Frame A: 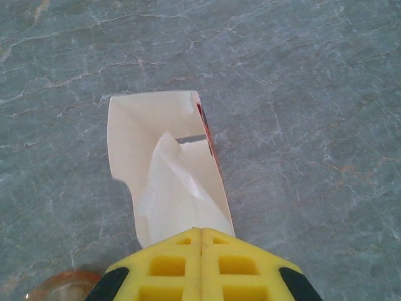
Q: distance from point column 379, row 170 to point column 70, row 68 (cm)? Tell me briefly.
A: ~37.9 centimetres
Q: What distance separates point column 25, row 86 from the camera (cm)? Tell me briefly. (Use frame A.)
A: About 28.8 centimetres from the camera.
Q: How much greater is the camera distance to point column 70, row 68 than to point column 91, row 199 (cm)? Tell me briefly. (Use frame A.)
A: Point column 70, row 68 sits 3.9 centimetres further back.
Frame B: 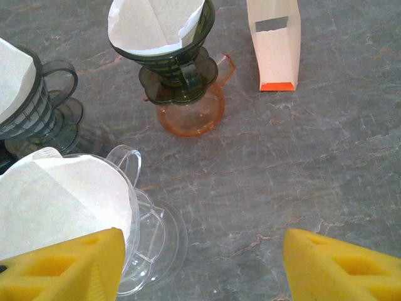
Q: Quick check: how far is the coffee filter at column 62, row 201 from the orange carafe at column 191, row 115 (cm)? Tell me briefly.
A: They're about 22.0 centimetres apart.
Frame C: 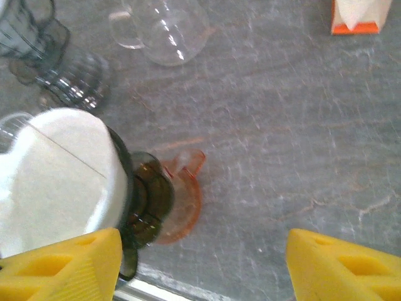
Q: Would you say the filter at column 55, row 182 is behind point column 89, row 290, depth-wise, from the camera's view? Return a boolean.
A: true
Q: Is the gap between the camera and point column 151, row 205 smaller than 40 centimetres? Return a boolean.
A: true
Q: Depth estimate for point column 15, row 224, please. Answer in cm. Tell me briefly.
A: Somewhere near 16.5 centimetres.
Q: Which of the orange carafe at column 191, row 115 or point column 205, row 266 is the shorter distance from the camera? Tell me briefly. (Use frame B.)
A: Point column 205, row 266, I think.
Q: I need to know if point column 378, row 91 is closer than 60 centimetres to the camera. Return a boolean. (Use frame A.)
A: true
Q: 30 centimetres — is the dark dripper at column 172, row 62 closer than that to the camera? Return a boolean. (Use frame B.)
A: true
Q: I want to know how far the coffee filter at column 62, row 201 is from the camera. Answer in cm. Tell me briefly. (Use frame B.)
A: The camera is 18.0 centimetres from the coffee filter at column 62, row 201.
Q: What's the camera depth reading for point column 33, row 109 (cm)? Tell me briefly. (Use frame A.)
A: Its depth is about 28.1 centimetres.
